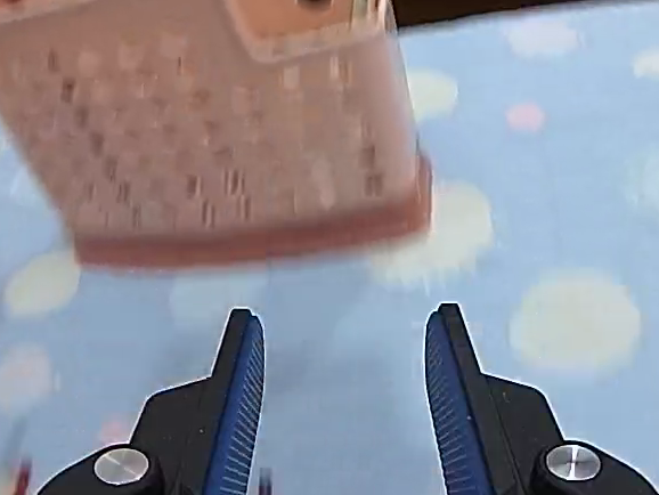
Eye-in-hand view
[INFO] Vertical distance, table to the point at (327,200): 29 mm
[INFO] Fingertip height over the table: 115 mm
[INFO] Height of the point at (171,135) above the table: 73 mm
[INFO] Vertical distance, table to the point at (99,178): 55 mm
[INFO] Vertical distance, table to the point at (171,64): 107 mm
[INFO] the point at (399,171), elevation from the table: 34 mm
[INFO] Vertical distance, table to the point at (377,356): 0 mm
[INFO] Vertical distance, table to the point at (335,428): 0 mm
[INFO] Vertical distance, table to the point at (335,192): 32 mm
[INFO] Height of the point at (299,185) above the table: 39 mm
